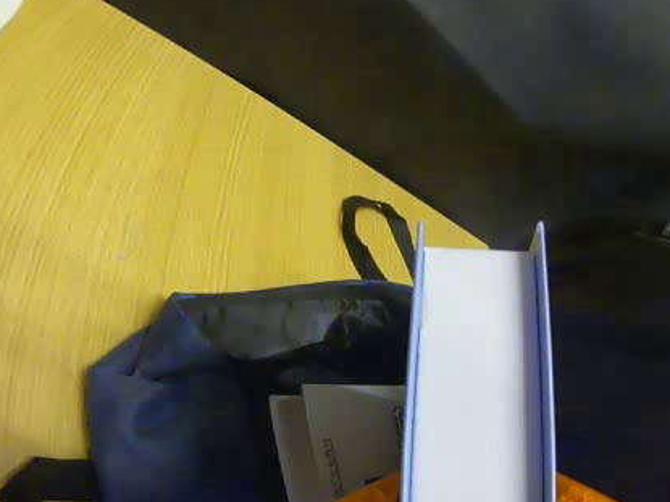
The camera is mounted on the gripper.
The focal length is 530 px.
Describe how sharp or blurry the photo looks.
The photo is somewhat soft and grainy, with little fine detail.
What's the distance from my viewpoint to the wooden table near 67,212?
277 mm
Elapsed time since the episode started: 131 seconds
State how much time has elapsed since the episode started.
131 seconds have elapsed since the episode started.
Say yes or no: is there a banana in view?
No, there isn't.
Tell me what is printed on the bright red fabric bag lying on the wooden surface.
The fabric bag is dark navy blue, not bright red.
